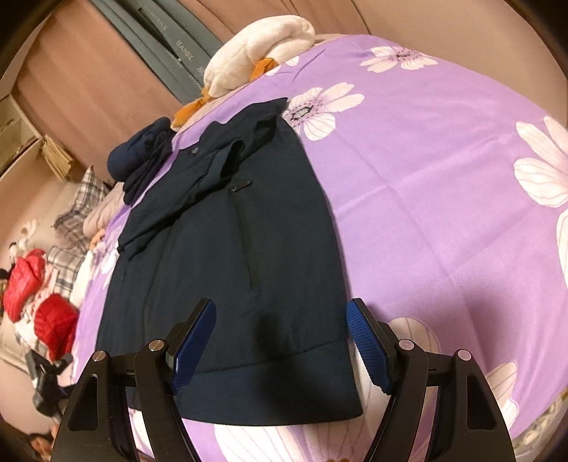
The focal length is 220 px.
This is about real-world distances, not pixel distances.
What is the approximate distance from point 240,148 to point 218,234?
17.7 cm

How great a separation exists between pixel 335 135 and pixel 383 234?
0.169m

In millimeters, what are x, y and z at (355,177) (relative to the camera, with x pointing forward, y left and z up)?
(192, -68, 63)

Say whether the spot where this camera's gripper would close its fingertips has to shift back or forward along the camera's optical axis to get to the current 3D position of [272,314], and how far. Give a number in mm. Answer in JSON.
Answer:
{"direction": "forward", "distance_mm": 23}

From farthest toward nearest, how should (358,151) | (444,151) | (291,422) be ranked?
(358,151) → (444,151) → (291,422)

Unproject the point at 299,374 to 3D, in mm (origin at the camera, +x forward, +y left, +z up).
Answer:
(119, -10, -81)

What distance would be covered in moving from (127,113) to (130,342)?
5.288 feet

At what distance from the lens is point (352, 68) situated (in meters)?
0.393

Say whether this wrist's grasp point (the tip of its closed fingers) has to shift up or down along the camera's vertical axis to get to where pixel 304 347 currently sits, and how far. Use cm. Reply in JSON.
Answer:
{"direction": "down", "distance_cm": 2.8}

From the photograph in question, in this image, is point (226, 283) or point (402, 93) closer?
point (226, 283)

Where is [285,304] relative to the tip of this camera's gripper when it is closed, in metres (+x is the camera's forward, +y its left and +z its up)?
(0.022, -0.001, -0.007)

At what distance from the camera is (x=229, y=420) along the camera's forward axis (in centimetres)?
12.0

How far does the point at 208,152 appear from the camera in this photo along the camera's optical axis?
1.339 ft

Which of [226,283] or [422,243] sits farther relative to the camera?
[226,283]

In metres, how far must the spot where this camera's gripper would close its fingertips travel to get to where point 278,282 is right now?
0.038

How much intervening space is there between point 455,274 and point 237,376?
6.43 inches

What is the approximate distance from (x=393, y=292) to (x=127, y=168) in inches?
36.58

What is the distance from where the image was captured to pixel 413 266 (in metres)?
0.121

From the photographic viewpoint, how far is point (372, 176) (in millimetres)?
181

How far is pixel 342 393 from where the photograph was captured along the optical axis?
0.100 metres

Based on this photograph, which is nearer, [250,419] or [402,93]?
[250,419]

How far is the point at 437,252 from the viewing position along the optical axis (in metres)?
0.116

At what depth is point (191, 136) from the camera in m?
0.637

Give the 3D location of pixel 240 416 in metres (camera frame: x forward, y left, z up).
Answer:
(0.119, 0.030, -0.123)

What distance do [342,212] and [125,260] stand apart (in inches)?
19.34

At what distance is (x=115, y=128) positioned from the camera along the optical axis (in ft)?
3.597

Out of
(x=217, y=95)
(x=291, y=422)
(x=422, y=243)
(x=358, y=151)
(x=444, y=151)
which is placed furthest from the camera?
(x=217, y=95)
